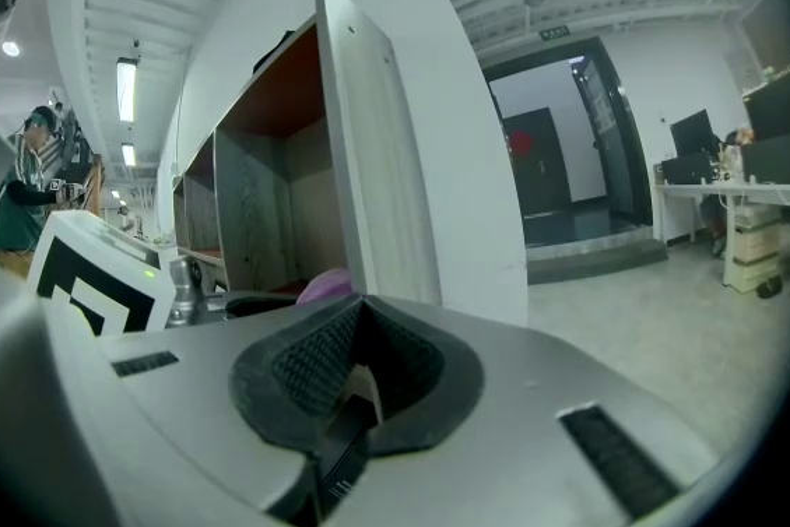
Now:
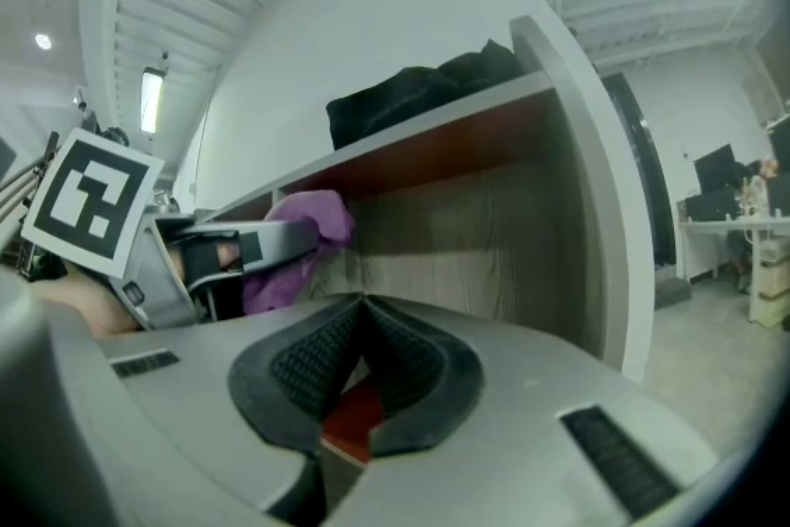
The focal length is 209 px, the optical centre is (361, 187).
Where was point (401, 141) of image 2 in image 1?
[265, 77]
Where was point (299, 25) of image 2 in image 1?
[254, 4]
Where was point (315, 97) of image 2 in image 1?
hidden
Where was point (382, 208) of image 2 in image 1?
[300, 143]
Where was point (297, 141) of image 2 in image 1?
hidden
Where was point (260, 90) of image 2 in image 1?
[224, 66]
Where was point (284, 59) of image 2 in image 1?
[241, 36]
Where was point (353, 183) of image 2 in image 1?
[266, 120]
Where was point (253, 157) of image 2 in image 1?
hidden
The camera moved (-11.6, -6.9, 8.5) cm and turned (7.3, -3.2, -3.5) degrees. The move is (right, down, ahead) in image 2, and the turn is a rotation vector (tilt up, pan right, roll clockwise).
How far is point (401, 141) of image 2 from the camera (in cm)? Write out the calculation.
In image 1: (265, 77)
Lens distortion: too large to triangulate
Estimated depth: about 14.1 cm
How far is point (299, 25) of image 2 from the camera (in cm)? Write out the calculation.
In image 1: (254, 4)
Lens distortion: too large to triangulate
Estimated depth: about 61.4 cm
